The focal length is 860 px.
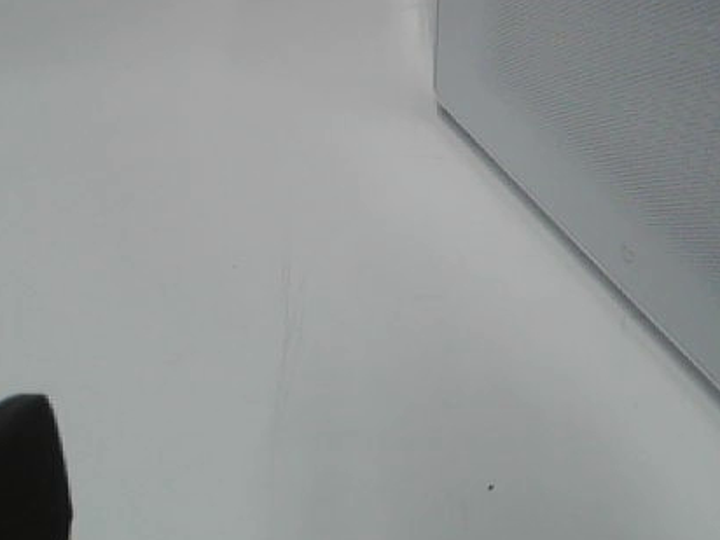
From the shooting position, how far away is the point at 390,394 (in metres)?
0.413

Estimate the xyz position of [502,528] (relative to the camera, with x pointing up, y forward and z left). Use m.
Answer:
(-0.109, 0.367, -0.060)

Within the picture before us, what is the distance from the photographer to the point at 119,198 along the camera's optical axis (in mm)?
509

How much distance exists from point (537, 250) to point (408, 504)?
15.9 cm

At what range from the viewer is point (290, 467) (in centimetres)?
39.3

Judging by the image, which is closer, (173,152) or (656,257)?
(656,257)

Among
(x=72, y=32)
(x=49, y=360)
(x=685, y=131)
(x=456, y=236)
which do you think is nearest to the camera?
(x=685, y=131)

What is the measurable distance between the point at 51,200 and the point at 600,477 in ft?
1.115

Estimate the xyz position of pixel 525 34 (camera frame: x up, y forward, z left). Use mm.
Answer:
(119, 426, -83)

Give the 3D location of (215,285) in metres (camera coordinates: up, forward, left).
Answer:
(-0.008, 0.463, 0.076)

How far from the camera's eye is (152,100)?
56.5cm

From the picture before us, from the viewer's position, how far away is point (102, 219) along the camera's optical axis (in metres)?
0.499

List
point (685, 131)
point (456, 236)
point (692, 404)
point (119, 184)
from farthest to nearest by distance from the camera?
point (119, 184) > point (456, 236) > point (692, 404) > point (685, 131)

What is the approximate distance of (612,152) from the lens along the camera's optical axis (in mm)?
398

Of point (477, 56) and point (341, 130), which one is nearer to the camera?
point (477, 56)

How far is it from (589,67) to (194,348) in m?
0.234

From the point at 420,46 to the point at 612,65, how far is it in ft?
0.764

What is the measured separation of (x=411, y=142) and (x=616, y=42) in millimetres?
178

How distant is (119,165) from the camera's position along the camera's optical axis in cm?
52.8

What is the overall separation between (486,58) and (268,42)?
0.189m

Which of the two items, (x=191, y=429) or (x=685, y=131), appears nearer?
(x=685, y=131)

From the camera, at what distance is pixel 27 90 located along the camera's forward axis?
1.901 feet

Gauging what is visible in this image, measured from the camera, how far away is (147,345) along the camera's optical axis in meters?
0.441
